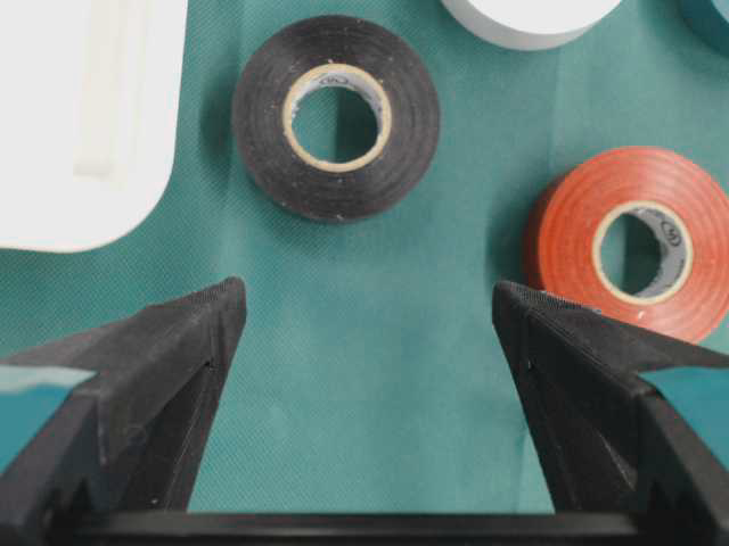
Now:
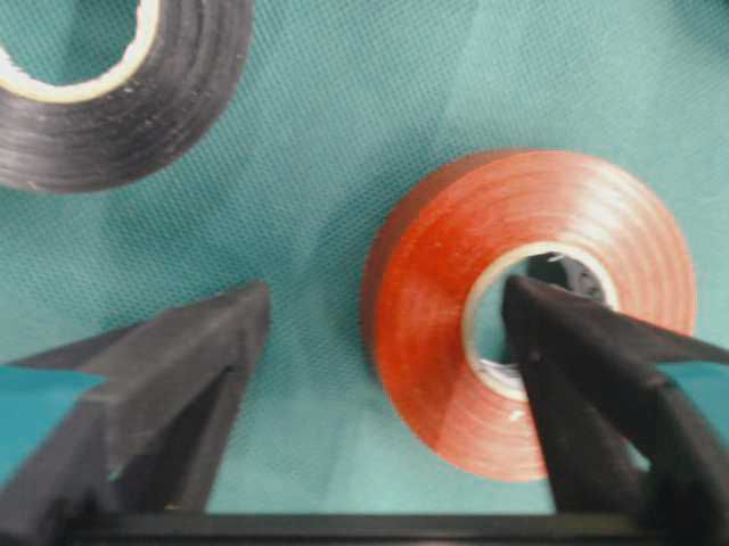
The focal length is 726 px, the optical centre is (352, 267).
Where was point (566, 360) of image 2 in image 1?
on the gripper
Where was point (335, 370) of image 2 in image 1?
hidden
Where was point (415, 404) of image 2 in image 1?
hidden
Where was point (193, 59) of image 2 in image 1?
[412, 135]
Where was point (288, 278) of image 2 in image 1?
[478, 259]
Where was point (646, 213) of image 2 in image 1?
[690, 174]
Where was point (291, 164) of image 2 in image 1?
[467, 191]
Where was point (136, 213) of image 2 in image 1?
[384, 234]
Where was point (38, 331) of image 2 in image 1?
[339, 312]
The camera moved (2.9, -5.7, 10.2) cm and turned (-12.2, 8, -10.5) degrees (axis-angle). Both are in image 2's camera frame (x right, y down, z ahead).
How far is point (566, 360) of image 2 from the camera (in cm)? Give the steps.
In image 1: it moves with the camera, so can't triangulate
Depth by eye ≈ 12.4 cm
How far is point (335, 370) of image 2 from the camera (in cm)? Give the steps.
In image 1: hidden, so can't triangulate
Depth by eye ≈ 17.1 cm
